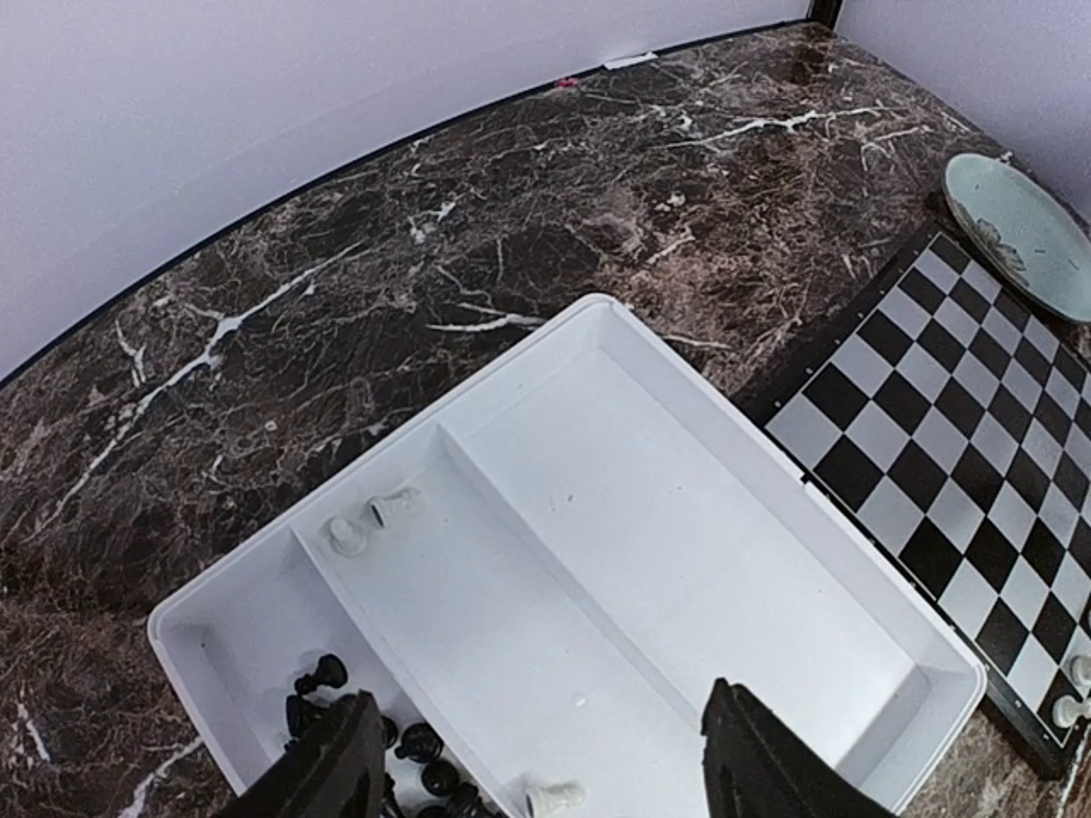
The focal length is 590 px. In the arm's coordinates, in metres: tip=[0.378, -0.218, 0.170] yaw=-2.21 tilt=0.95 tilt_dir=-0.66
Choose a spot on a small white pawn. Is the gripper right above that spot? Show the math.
Small white pawn: pixel (563, 796)
Spot straight below the gripper: (536, 722)
Offset right in the image ≈ 0.010 m
Offset up in the image ≈ -0.032 m
Image right, in the arm's axes = (cos(yaw), sin(yaw)) = (cos(-2.21), sin(-2.21)) = (-0.597, -0.803)
Image up, in the arm's axes = (-sin(yaw), cos(yaw)) = (0.803, -0.597)
Move = offset right · image right + offset up · image up = 0.010 · (-0.597, -0.803) + (-0.032) · (0.803, -0.597) = (-0.032, 0.011) m
Goal = tip + move = (0.378, -0.218) + (-0.032, 0.011) = (0.346, -0.207) m
Length of the move = √((-0.032)² + 0.011²) = 0.034 m
Lined up (within 0.02 m)? 0.034 ≥ 0.02, so no
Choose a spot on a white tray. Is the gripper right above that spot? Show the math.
White tray: pixel (611, 549)
Spot straight below the gripper: (536, 722)
Offset right in the image ≈ 0.035 m
Offset up in the image ≈ 0.078 m
Image right, in the arm's axes = (cos(yaw), sin(yaw)) = (cos(-2.21), sin(-2.21)) = (-0.597, -0.803)
Image up, in the arm's axes = (-sin(yaw), cos(yaw)) = (0.803, -0.597)
Move = offset right · image right + offset up · image up = 0.035 · (-0.597, -0.803) + 0.078 · (0.803, -0.597) = (0.042, -0.075) m
Goal = tip + move = (0.378, -0.218) + (0.042, -0.075) = (0.420, -0.293) m
Length of the move = √(0.042² + (-0.075)²) = 0.086 m
Lined up (within 0.02 m)? 0.086 ≥ 0.02, so no
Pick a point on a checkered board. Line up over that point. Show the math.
Checkered board: pixel (938, 416)
Spot straight below the gripper: (536, 722)
Offset right in the image ≈ 0.232 m
Offset up in the image ≈ 0.136 m
Image right, in the arm's axes = (cos(yaw), sin(yaw)) = (cos(-2.21), sin(-2.21)) = (-0.597, -0.803)
Image up, in the arm's axes = (-sin(yaw), cos(yaw)) = (0.803, -0.597)
Move = offset right · image right + offset up · image up = 0.232 · (-0.597, -0.803) + 0.136 · (0.803, -0.597) = (-0.029, -0.267) m
Goal = tip + move = (0.378, -0.218) + (-0.029, -0.267) = (0.349, -0.485) m
Length of the move = √((-0.029)² + (-0.267)²) = 0.269 m
Lined up already (within 0.02 m)? 0.269 ≥ 0.02, so no
